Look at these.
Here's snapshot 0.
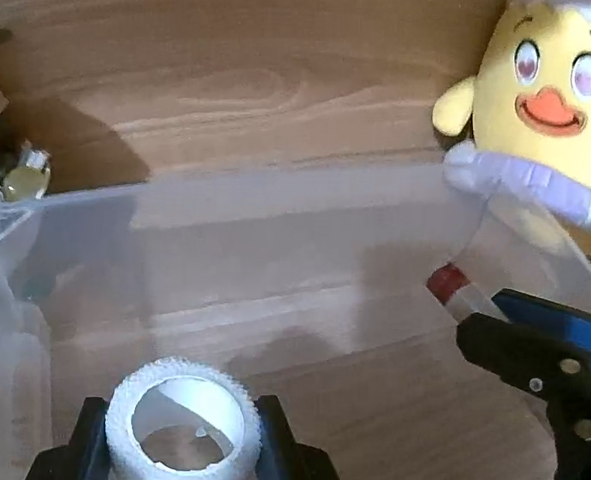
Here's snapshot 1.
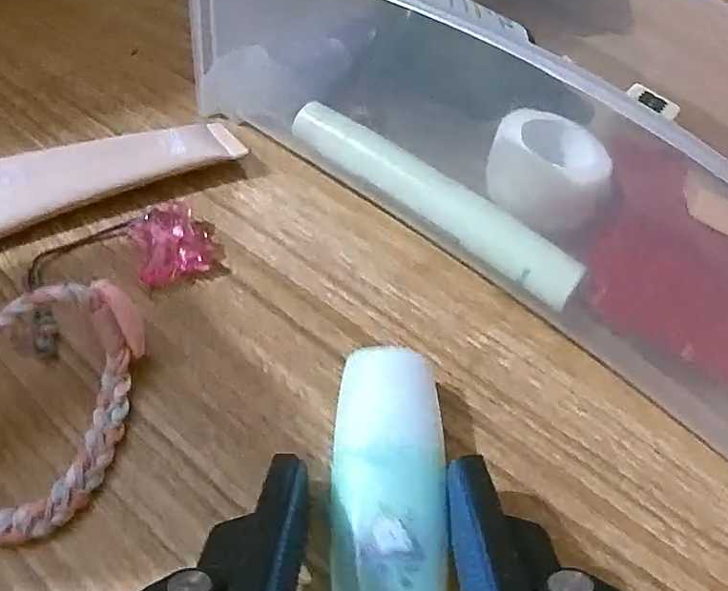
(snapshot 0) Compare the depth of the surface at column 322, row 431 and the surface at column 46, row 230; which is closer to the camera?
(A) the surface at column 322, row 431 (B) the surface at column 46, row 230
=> (B) the surface at column 46, row 230
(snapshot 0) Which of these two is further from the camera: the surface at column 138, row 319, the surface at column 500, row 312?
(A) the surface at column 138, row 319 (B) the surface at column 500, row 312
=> (A) the surface at column 138, row 319
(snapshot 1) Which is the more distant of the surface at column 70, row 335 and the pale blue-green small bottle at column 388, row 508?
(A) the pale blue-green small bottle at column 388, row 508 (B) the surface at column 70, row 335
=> (B) the surface at column 70, row 335
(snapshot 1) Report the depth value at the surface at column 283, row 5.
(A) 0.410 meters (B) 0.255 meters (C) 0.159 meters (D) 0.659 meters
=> (C) 0.159 meters
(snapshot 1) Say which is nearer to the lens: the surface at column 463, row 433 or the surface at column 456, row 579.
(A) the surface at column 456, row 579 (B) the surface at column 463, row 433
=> (A) the surface at column 456, row 579
